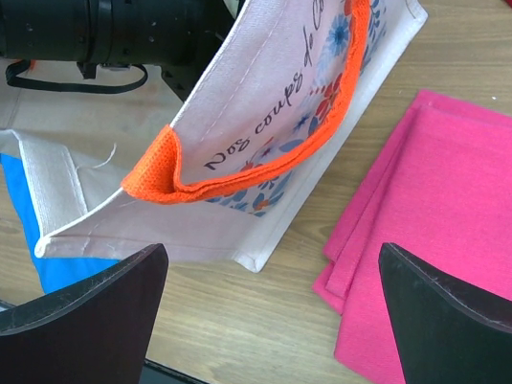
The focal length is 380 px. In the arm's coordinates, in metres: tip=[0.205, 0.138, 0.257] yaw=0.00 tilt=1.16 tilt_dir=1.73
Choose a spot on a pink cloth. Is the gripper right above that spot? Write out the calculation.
Pink cloth: pixel (479, 191)
Where the gripper would land: (361, 280)
Gap right in the image ≈ 0.107 m
Gap up in the image ≈ 0.072 m
Image right, in the arm's axes = (cos(yaw), sin(yaw)) = (cos(0.00), sin(0.00)) = (1.000, 0.000)
Image up, in the arm's axes = (-sin(yaw), cos(yaw)) = (0.000, 1.000)
Move = gap right × image right + gap up × image up = 0.107 × (1.000, 0.000) + 0.072 × (0.000, 1.000) = (0.107, 0.072) m
Target = tip + move = (0.205, 0.138) + (0.107, 0.072) = (0.312, 0.210) m
Distance to move = √(0.107² + 0.072²) = 0.129 m
Lined up (within 0.02 m)? 0.129 ≥ 0.02, so no
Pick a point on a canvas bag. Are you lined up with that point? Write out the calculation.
Canvas bag: pixel (316, 40)
Where the gripper would land: (361, 280)
Gap right in the image ≈ 0.003 m
Gap up in the image ≈ 0.150 m
Image right, in the arm's axes = (cos(yaw), sin(yaw)) = (cos(0.00), sin(0.00)) = (1.000, 0.000)
Image up, in the arm's axes = (-sin(yaw), cos(yaw)) = (0.000, 1.000)
Move = gap right × image right + gap up × image up = 0.003 × (1.000, 0.000) + 0.150 × (0.000, 1.000) = (0.003, 0.150) m
Target = tip + move = (0.205, 0.138) + (0.003, 0.150) = (0.208, 0.288) m
Distance to move = √(0.003² + 0.150²) = 0.150 m
Lined up (within 0.02 m)? 0.150 ≥ 0.02, so no
